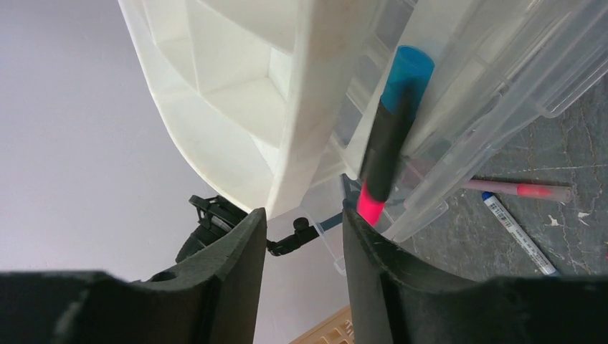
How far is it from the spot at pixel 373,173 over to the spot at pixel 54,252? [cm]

~47.0cm

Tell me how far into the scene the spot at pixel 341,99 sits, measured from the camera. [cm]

~14.4cm

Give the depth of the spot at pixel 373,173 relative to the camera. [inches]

~8.7in

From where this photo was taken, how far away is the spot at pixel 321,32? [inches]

~4.1in

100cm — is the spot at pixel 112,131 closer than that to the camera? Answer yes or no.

yes

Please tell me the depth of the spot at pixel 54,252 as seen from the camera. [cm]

~43.2cm

